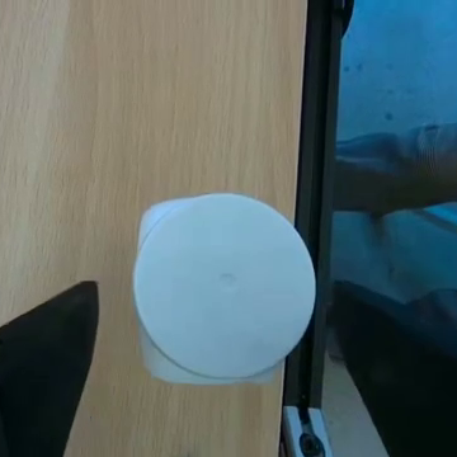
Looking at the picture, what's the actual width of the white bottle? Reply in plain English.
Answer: Roughly 3.9 cm.
